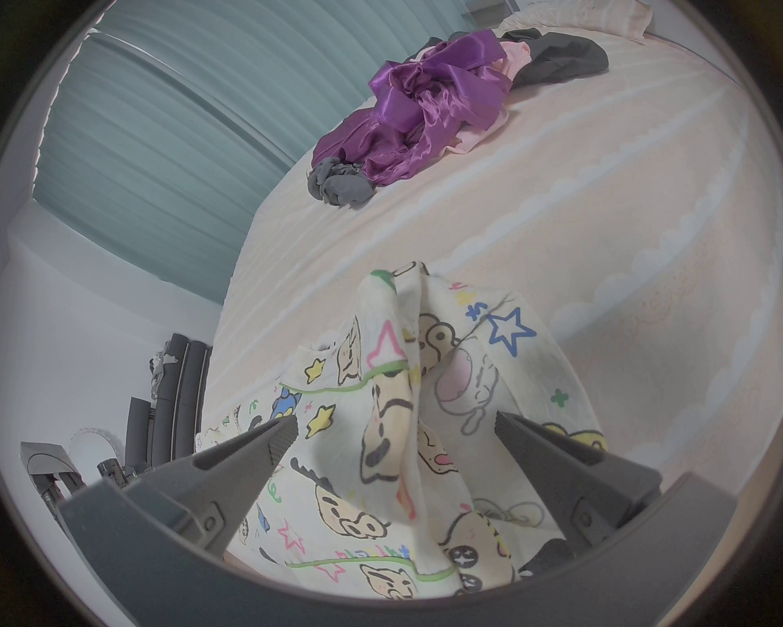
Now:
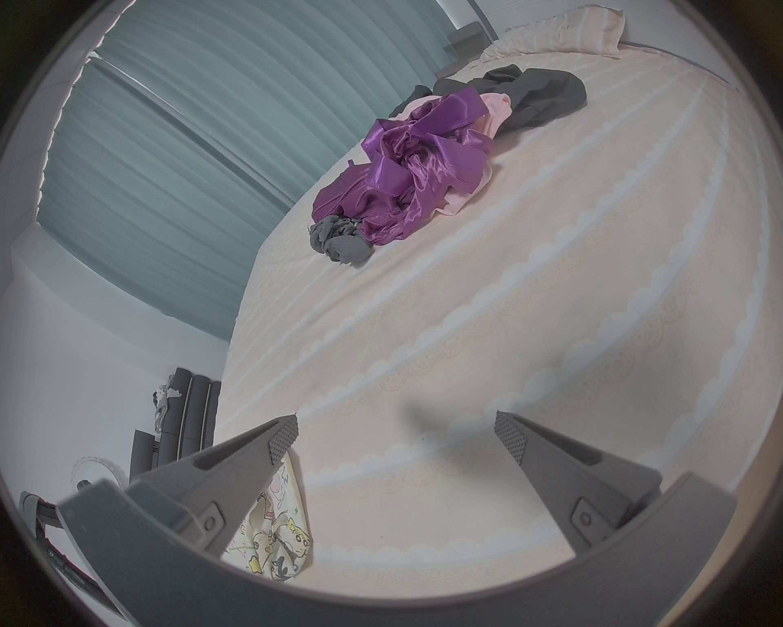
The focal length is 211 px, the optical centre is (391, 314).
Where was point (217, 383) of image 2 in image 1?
[211, 348]
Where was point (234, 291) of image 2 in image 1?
[231, 255]
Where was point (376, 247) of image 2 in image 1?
[378, 188]
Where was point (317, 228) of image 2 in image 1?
[315, 170]
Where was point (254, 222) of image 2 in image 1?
[253, 183]
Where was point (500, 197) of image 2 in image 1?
[518, 137]
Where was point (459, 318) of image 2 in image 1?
[471, 248]
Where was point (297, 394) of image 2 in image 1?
[284, 343]
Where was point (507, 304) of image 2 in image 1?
[527, 233]
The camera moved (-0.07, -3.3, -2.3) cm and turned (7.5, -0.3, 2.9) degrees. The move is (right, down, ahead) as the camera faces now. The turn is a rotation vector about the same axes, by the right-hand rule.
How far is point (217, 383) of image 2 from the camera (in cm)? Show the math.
Match in image 1: (211, 348)
Lens distortion: too large to triangulate
Depth ≈ 156.4 cm
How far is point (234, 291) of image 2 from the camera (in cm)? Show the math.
Match in image 1: (231, 255)
Lens distortion: too large to triangulate
Depth ≈ 161.7 cm
